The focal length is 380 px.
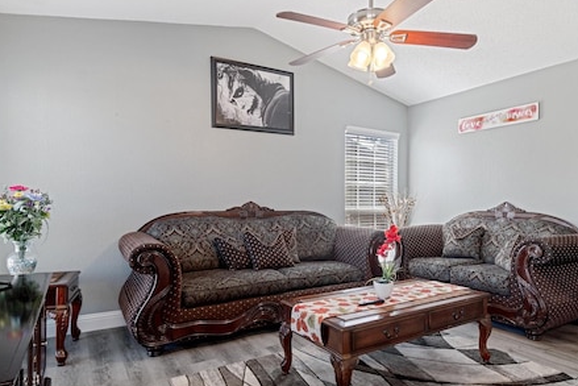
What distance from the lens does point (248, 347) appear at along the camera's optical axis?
306 cm

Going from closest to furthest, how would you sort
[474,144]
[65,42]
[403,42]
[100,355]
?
[403,42] < [100,355] < [65,42] < [474,144]

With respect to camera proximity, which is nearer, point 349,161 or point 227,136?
point 227,136

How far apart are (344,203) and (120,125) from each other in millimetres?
2637

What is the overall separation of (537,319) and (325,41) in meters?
3.33

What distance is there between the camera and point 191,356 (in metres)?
2.91

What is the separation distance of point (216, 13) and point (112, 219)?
6.99 ft

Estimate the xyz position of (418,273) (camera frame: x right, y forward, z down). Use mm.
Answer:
(1371, 3937, 849)

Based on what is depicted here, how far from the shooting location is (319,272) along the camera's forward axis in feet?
11.6

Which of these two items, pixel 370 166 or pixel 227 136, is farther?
pixel 370 166

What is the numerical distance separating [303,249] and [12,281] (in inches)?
97.5

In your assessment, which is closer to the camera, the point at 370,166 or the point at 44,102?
the point at 44,102

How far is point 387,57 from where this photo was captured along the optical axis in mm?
2273

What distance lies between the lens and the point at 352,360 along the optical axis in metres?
1.99

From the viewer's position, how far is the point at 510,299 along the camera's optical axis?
3.09 metres

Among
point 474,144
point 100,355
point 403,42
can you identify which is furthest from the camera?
point 474,144

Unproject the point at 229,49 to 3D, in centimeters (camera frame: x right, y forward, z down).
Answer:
(-61, 416, -151)

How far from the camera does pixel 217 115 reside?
4.07m

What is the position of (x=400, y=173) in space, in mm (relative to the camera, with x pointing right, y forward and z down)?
(1621, 5401, -283)

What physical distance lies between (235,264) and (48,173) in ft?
5.68

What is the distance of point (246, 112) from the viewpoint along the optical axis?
4.20 meters

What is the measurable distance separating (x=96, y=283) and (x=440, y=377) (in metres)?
2.95

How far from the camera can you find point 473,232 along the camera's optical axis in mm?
3938
